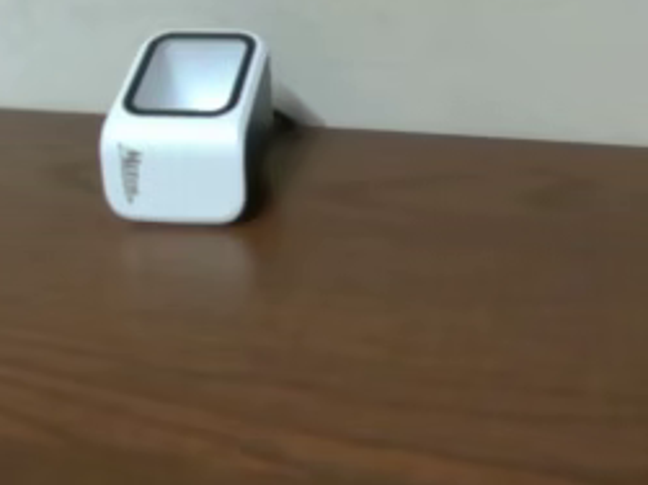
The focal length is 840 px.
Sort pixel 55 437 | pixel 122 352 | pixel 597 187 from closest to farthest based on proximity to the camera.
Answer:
1. pixel 55 437
2. pixel 122 352
3. pixel 597 187

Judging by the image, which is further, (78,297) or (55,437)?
(78,297)

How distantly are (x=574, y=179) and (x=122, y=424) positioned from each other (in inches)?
12.88

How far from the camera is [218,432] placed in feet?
1.18

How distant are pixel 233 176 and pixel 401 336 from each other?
13.9cm

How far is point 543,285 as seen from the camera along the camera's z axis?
0.44 m

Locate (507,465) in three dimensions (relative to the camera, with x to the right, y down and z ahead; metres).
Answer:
(0.074, 0.089, 0.330)

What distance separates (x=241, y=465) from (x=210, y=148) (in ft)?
0.64

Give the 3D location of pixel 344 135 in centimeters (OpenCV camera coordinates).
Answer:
(1.7, -7.9, 62.2)

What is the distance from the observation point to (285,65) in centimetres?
60.4

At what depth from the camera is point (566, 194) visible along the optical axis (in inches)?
20.59

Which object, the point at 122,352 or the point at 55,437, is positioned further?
the point at 122,352

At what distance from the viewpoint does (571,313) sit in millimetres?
414

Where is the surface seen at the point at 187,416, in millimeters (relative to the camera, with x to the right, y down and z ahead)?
(-58, 75, 369)

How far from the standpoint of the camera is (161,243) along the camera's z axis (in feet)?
1.62

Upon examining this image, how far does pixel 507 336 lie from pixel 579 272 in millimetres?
72

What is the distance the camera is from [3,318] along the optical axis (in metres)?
0.44

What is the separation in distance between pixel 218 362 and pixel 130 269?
103 mm

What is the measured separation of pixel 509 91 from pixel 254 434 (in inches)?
12.84

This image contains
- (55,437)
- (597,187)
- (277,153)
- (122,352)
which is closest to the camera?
(55,437)

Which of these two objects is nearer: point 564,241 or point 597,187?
point 564,241

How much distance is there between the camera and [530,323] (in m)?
0.41

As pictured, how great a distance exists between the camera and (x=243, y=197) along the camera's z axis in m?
0.48
